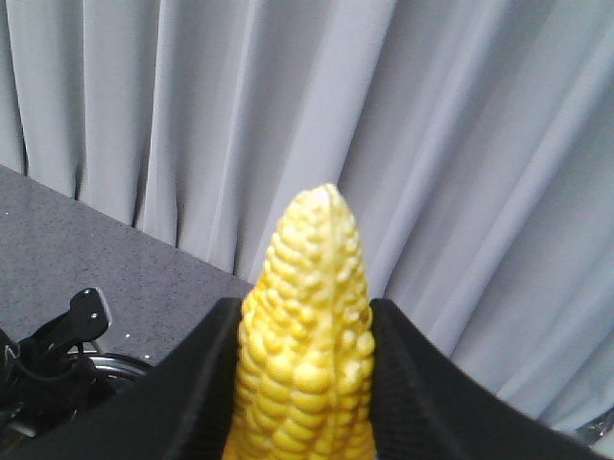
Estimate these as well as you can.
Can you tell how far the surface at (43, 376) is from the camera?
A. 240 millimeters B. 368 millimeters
B

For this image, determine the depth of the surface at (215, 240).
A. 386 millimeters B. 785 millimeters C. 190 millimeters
B

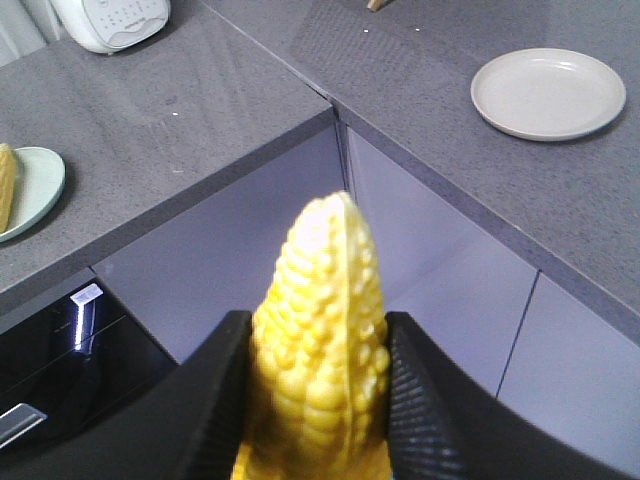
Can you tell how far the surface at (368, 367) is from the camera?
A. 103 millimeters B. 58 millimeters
A

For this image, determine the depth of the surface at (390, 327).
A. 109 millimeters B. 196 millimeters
A

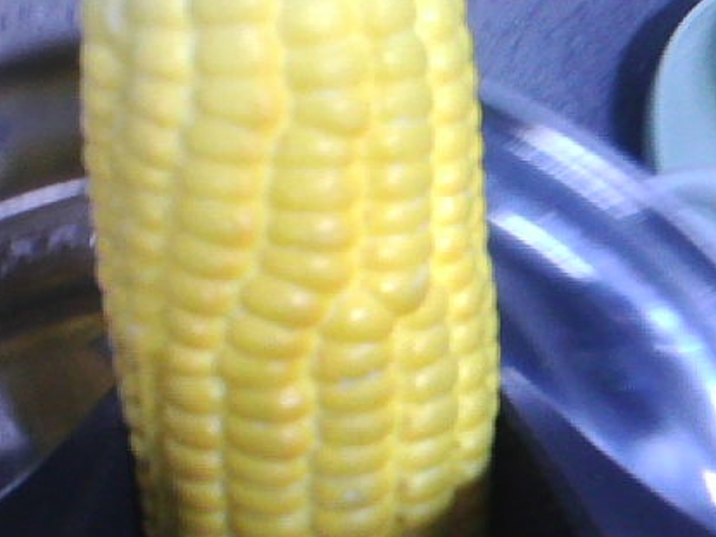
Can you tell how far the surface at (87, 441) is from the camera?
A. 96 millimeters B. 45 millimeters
A

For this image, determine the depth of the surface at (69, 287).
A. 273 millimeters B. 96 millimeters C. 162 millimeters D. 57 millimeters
C

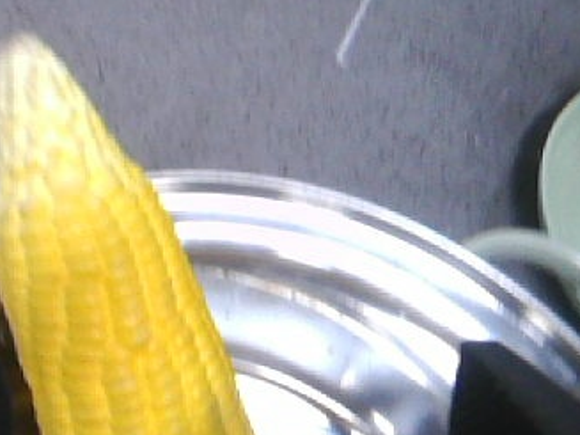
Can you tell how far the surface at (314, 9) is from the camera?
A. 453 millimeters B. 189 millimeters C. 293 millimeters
A

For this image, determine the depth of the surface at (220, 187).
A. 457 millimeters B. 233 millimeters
B

